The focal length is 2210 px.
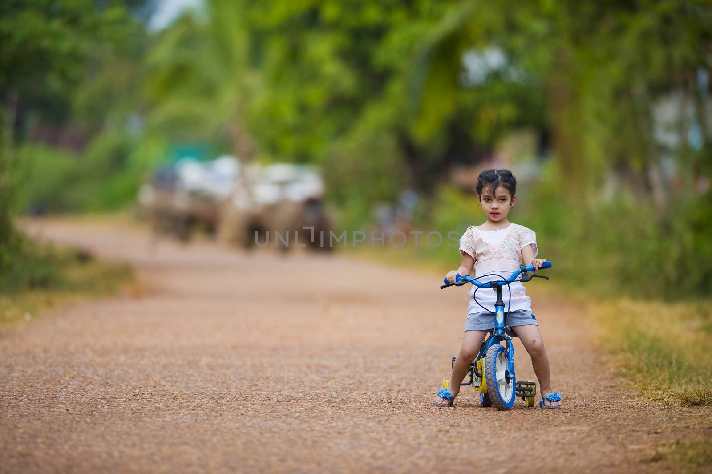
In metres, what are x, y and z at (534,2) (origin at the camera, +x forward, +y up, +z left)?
(32.97, 3.50, -2.67)

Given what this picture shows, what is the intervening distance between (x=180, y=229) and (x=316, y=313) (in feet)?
116

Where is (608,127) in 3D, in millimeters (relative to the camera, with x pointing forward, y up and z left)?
(29437, 1460, -3369)

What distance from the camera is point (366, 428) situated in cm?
1168

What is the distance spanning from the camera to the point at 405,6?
47.8 meters

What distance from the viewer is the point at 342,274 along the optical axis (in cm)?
3903

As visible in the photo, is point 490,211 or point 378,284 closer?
point 490,211

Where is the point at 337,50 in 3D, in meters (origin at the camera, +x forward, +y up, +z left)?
(57.84, 4.90, 0.47)

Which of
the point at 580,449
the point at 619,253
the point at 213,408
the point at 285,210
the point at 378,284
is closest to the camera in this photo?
the point at 580,449

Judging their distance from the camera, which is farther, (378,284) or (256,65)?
(256,65)

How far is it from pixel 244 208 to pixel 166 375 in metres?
41.3

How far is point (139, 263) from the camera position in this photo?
43312 millimetres

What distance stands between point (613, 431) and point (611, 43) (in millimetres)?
17612

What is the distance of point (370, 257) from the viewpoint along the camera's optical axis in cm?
5159

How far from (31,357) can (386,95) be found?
134 ft

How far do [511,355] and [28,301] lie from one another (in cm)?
1239

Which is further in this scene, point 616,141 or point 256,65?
point 256,65

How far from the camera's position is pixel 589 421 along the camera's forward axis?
40.0ft

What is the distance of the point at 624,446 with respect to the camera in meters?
10.9

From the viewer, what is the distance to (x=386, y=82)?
59.6 meters

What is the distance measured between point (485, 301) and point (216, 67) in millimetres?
55909

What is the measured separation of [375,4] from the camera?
43.9m

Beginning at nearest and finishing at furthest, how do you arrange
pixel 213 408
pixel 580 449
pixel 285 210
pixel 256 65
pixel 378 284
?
pixel 580 449
pixel 213 408
pixel 378 284
pixel 285 210
pixel 256 65
